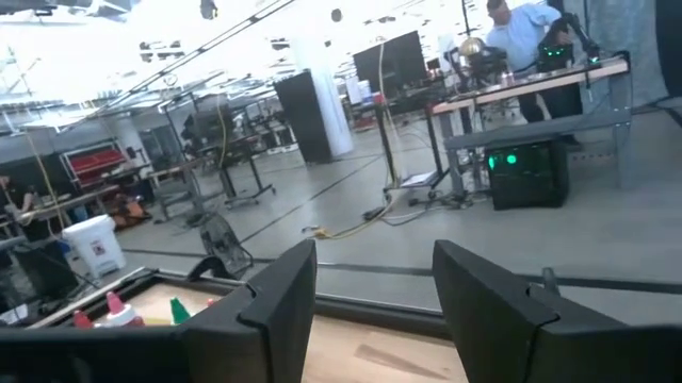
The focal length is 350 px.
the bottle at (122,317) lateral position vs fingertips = 26.8 centimetres to the left
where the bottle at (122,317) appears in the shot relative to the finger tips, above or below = below
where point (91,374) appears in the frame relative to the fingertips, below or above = below
